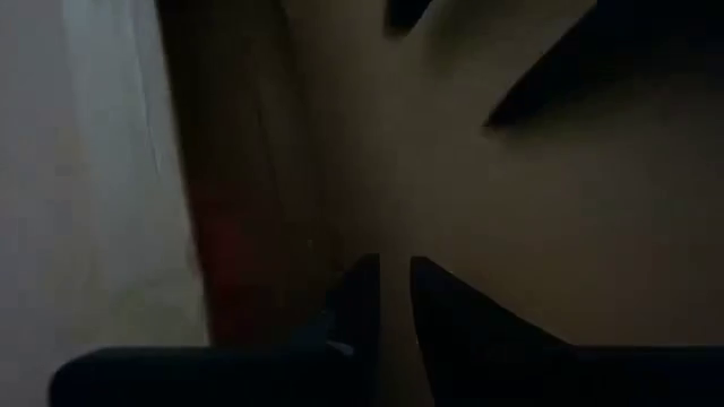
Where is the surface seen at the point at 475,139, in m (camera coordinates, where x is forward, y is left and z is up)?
(0.124, -0.038, 0.023)

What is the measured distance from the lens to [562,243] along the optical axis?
0.360 ft

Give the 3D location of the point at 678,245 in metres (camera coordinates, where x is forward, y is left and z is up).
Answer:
(0.097, -0.084, -0.010)

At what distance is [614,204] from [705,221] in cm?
2.0

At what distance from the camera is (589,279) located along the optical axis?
0.347 ft

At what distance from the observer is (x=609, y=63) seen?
8.8 centimetres

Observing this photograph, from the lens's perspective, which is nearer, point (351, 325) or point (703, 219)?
point (351, 325)

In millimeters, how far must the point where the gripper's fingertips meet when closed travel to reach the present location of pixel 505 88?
70

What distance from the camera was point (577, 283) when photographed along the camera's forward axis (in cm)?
10.7

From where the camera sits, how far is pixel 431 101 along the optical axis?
133 mm

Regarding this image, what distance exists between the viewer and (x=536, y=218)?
0.114 m

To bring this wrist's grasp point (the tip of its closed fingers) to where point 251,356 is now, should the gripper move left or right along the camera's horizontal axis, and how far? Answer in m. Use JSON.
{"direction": "left", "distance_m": 0.021}

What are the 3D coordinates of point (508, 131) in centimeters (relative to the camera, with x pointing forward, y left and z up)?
(11.9, -4.7, 2.5)

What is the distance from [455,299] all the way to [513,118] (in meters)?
0.067

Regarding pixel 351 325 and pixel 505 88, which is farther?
pixel 505 88

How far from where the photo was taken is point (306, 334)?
0.061m

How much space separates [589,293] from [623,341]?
0.015 m

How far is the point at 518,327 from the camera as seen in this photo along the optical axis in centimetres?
6.3

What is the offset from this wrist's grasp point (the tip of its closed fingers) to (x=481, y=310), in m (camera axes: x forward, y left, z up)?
(-0.039, -0.012, -0.001)

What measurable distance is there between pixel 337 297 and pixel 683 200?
0.316 ft

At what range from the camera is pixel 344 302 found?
7.3 centimetres
